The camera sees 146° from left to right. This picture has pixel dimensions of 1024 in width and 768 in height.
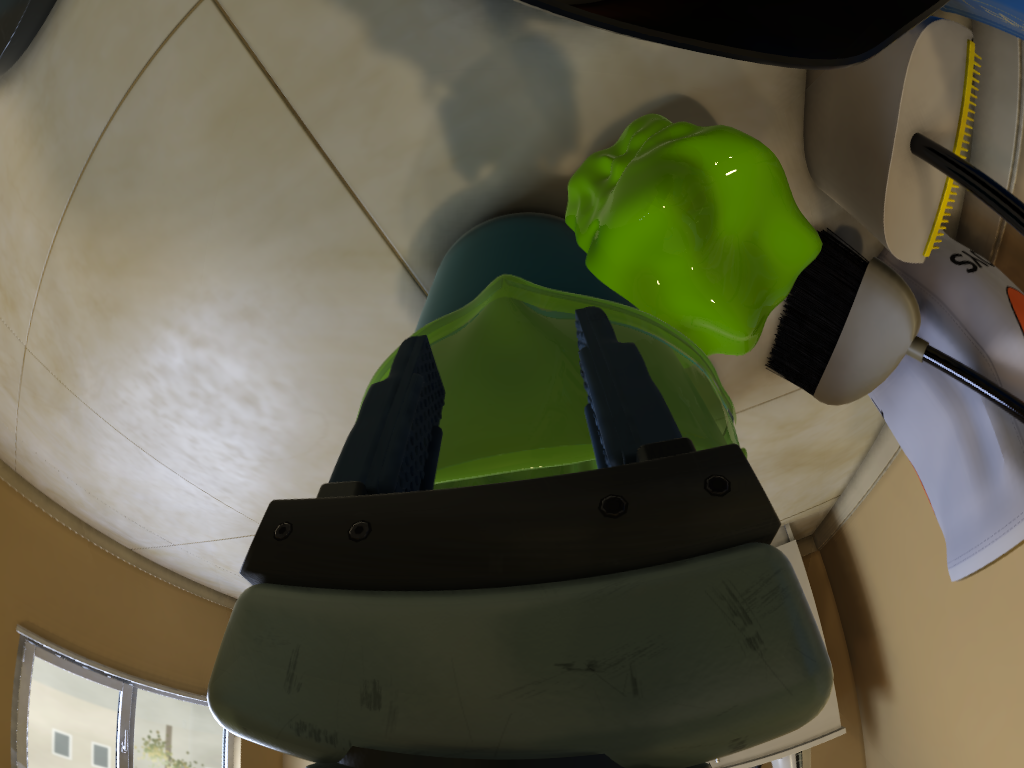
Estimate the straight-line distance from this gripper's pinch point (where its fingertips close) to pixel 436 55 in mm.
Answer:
266

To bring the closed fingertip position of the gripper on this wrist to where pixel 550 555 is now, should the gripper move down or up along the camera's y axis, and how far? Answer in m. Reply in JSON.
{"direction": "down", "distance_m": 0.037}

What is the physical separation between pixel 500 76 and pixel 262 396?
0.516m

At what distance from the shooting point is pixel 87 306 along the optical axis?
1.149ft

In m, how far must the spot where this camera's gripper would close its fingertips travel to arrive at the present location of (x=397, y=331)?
0.325

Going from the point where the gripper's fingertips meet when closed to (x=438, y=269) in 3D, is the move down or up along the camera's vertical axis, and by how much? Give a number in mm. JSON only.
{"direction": "up", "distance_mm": 95}

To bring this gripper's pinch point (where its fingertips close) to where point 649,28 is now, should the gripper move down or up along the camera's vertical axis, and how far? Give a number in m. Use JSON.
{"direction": "up", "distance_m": 0.081}

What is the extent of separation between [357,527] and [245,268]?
0.428m

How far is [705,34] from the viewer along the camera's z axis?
8.1cm

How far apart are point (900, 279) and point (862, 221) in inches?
3.61

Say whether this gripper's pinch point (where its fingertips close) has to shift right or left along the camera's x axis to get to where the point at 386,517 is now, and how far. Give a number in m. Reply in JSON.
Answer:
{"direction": "left", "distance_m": 0.020}

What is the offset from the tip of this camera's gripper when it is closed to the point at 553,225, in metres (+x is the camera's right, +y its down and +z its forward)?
(0.037, -0.122, 0.169)

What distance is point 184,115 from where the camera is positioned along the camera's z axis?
22.6 centimetres

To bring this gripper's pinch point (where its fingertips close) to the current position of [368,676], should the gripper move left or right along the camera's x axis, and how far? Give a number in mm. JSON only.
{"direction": "left", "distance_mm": 17}

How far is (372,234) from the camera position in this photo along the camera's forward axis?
35.5cm

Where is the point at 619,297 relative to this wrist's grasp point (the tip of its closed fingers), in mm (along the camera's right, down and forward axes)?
(71, -43, 94)

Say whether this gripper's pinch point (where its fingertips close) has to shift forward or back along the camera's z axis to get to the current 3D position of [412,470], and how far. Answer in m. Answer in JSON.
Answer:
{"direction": "back", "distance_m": 0.043}

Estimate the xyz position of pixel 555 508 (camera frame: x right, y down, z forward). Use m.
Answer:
(0.007, 0.020, 0.062)

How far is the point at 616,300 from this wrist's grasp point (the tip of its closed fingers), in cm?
11.7

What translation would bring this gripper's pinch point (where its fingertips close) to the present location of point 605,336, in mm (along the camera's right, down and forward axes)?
(31, -3, -31)
